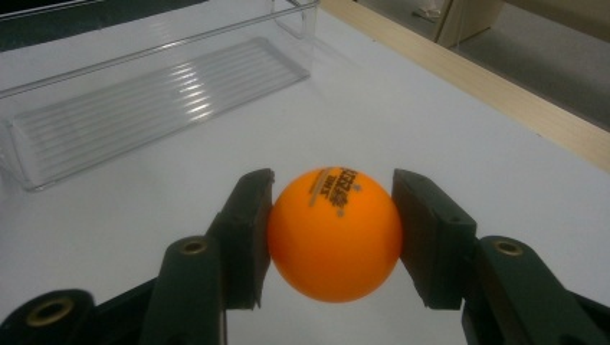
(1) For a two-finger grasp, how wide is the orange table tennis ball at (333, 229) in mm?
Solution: 33 mm.
